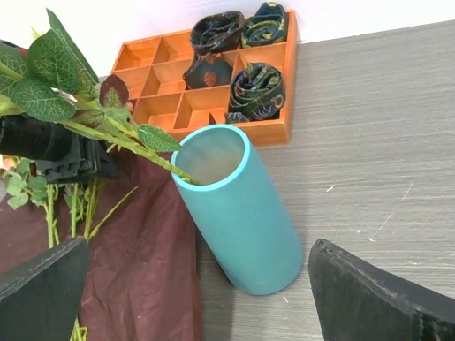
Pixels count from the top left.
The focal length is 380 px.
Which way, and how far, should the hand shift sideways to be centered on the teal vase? 2.9 cm right
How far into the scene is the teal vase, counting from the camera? ~31.1 cm
